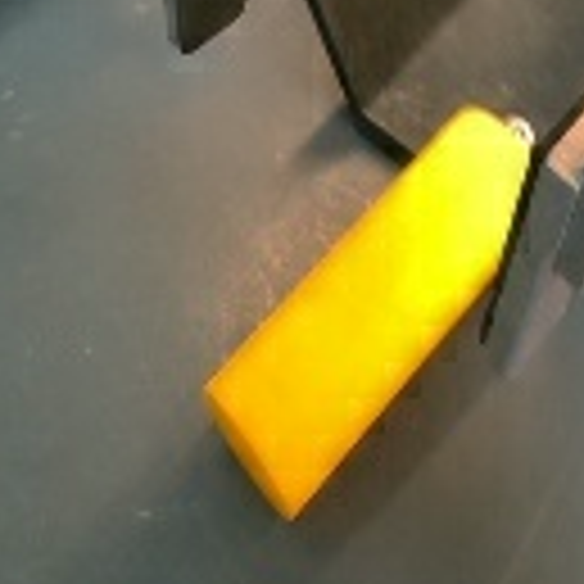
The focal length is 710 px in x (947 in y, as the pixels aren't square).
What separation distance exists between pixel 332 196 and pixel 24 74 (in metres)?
0.12

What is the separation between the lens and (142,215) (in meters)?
0.23

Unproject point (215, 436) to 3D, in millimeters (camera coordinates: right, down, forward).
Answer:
(-21, 29, 192)

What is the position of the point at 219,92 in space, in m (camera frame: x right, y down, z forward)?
(-0.026, -0.053, 0.254)

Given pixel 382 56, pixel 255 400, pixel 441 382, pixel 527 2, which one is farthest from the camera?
pixel 527 2

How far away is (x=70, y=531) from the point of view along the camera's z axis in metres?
0.18

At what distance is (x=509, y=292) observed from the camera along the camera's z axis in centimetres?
11.6

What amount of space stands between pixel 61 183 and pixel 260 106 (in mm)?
71

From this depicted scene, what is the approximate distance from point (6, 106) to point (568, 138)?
21.2 centimetres

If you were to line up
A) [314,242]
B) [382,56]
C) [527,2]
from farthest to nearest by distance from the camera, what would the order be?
[527,2]
[382,56]
[314,242]

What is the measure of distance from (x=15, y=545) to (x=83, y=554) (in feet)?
0.06

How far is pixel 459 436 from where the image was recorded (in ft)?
0.62

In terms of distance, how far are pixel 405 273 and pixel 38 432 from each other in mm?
104

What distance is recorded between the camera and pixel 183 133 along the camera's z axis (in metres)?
0.24

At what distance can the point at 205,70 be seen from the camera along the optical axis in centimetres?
26.0

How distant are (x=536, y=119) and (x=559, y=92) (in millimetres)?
14

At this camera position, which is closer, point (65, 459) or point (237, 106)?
point (65, 459)

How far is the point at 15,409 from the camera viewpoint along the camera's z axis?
7.78 inches

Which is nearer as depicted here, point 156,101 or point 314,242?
point 314,242

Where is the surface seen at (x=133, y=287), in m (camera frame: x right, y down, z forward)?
(-0.048, -0.001, 0.216)

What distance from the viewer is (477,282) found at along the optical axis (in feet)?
0.62

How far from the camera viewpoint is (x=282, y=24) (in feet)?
0.89
